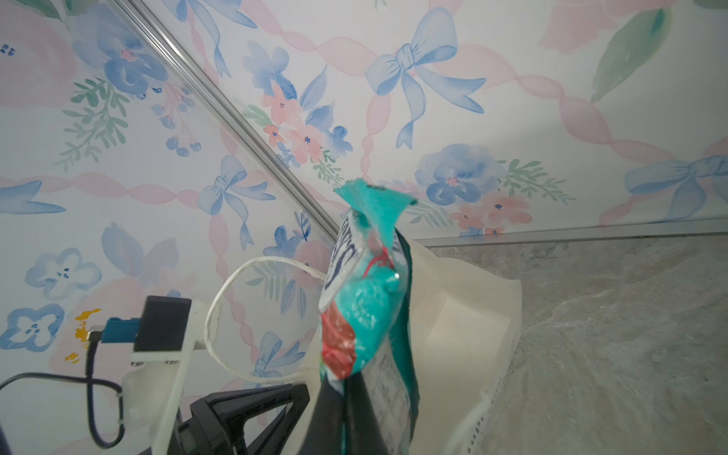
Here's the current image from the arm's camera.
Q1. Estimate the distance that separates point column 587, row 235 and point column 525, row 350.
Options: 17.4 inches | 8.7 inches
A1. 8.7 inches

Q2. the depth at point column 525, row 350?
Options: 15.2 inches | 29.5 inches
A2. 15.2 inches

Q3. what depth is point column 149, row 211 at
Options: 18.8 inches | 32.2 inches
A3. 18.8 inches

